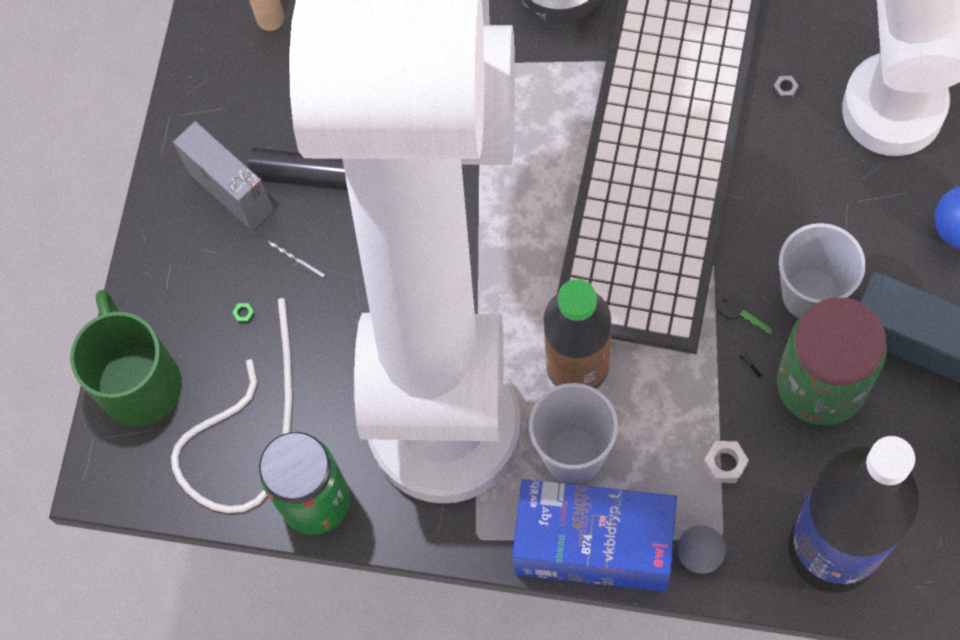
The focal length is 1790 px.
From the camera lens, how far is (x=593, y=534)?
56.89 inches

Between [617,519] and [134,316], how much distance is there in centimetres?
43.9

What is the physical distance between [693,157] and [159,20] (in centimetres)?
138.8

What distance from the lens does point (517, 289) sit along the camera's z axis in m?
1.595

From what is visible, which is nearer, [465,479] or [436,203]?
[436,203]

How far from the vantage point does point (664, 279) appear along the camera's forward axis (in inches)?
61.90

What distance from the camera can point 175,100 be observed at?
1676mm

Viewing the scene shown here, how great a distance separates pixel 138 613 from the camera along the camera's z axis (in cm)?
247.5

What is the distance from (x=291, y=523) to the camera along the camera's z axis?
1.505 m

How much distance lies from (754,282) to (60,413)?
1312 millimetres

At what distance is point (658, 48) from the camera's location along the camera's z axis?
1649 millimetres

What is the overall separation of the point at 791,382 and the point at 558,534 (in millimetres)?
233

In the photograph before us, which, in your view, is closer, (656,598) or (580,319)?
(580,319)

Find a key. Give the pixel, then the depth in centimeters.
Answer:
(737,310), 157.5 centimeters

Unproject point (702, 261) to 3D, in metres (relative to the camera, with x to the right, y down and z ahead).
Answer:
(0.196, -0.051, 1.576)

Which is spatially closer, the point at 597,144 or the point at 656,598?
the point at 656,598

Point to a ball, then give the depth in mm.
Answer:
(701, 549), 1471 mm

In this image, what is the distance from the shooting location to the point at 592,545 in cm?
144.2

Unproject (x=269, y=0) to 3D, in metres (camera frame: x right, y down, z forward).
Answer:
(-0.193, -0.293, 1.644)
